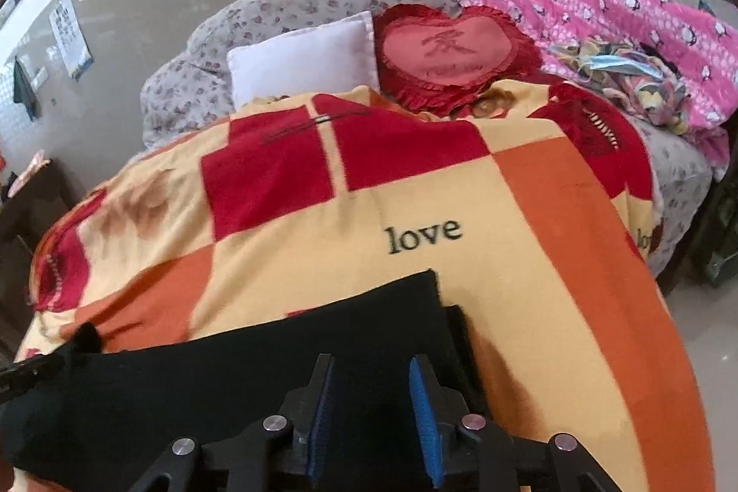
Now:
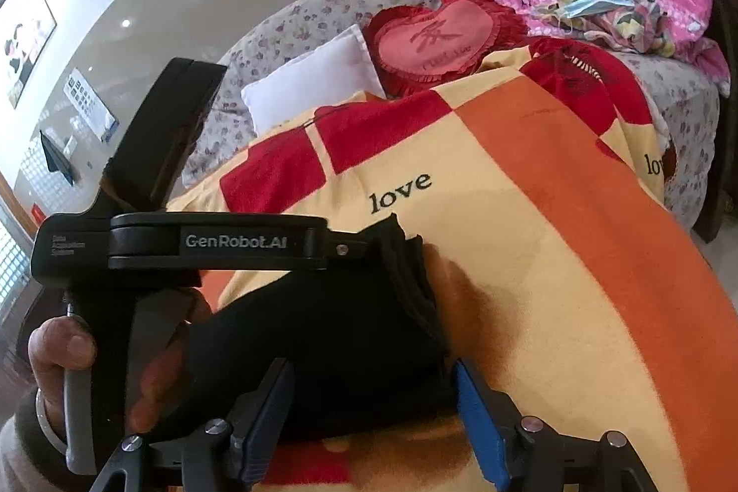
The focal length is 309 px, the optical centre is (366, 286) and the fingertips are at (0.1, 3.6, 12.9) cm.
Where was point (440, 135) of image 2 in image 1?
[474, 180]
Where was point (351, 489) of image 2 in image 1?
out of view
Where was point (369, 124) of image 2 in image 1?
[395, 142]
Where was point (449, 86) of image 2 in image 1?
[488, 123]
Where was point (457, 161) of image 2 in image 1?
[491, 217]
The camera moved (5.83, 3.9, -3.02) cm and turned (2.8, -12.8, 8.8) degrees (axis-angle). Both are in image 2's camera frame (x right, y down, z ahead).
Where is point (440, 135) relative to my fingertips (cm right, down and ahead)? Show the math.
Match in image 1: (474, 180)
Lens distortion: large, but it mostly cancels out here
Without the rotation = (474, 180) rotated by (-2.8, 12.8, -8.8) degrees = (537, 164)
Disparity in x = 537 − 440 = 97 px
Pixels from centre = 537 − 366 = 171 px
Depth = (focal length × move right − pixels from centre × move ahead) ÷ disparity = (309 × 5.83 − 171 × (-3.02)) ÷ 97 = (1801.47 − (-516.42)) ÷ 97 = 2317.89 ÷ 97 = 23.9 cm
Right of the camera ≈ 6.4 cm
Down from the camera ≈ -13.0 cm
Offset = (right, down, depth) − fingertips = (6.4, -13.0, 23.9) − (0.1, 3.6, 12.9) = (6.3, -16.6, 11.0) cm
Is that point where the fingertips would close? no
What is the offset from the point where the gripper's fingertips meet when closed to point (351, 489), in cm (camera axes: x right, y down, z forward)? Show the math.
Match in image 1: out of view, so can't triangulate
Depth ≈ 11.1 cm
Right of the camera ≈ -0.6 cm
Down from the camera ≈ 8.7 cm
Offset = (right, down, depth) − fingertips = (-0.6, 8.7, 11.1) − (0.1, 3.6, 12.9) = (-0.7, 5.1, -1.8) cm
Is that point where the fingertips would close? no
